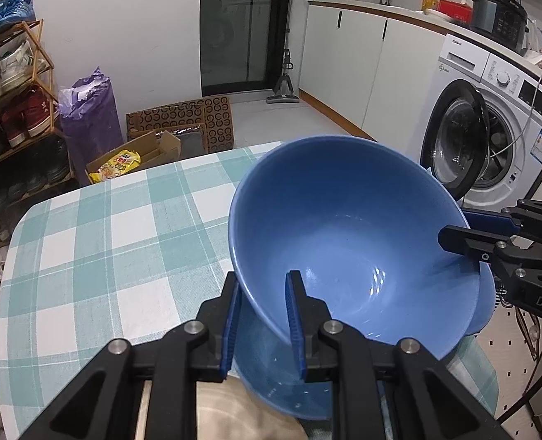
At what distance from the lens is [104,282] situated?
0.29 m

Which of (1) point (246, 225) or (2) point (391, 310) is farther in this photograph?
(2) point (391, 310)

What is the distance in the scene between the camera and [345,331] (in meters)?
0.08

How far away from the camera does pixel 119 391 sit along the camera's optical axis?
0.156ft

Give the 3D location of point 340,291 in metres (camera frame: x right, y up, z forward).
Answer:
(0.057, -0.058, 0.196)

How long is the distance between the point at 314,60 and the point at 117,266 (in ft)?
6.21

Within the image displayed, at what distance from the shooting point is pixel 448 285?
14.5 centimetres

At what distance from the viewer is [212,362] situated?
2.65 inches

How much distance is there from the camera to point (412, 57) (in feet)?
3.02

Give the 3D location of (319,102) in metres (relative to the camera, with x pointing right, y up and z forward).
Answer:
(0.372, 0.894, 1.765)

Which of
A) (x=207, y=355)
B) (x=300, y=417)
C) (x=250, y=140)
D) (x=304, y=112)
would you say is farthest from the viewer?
(x=304, y=112)

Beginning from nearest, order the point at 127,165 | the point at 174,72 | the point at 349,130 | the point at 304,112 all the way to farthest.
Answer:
the point at 127,165 < the point at 174,72 < the point at 349,130 < the point at 304,112

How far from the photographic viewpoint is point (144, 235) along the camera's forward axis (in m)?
0.35

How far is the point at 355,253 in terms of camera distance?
21.1cm

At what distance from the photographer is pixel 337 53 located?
1.38 metres

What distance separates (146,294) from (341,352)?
0.29 meters

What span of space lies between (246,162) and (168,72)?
2.509 ft

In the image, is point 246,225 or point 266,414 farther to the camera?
point 266,414

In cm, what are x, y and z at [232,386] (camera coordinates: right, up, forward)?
(-3.6, -16.5, 20.9)

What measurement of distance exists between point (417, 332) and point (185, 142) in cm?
108.5

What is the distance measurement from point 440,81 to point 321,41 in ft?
3.41

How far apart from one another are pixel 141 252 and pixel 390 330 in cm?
32.8

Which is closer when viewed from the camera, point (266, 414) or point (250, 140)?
point (266, 414)
